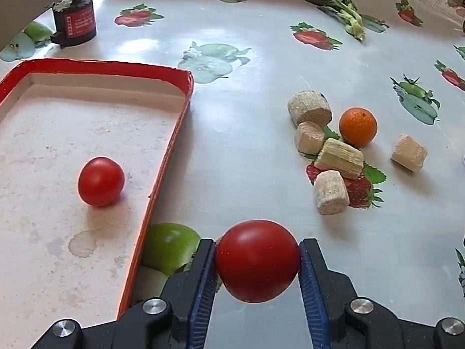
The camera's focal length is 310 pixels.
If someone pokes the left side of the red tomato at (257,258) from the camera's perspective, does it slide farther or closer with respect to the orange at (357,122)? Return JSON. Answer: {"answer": "closer"}
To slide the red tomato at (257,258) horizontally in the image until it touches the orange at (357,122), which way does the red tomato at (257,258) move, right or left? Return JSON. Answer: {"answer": "right"}
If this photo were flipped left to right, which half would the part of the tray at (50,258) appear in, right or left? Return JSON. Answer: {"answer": "right"}
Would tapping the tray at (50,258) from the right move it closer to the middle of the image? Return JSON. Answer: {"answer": "no"}
